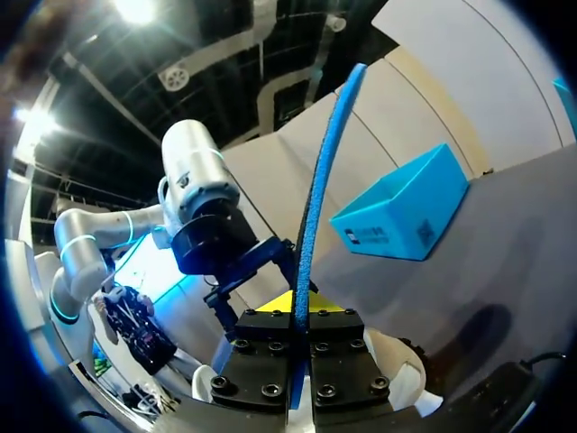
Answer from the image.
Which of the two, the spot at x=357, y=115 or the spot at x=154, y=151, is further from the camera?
the spot at x=154, y=151
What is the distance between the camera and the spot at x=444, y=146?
36.0 centimetres
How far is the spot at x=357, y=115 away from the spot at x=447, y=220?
183.4 centimetres
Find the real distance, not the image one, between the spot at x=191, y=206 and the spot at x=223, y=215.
4.4 centimetres
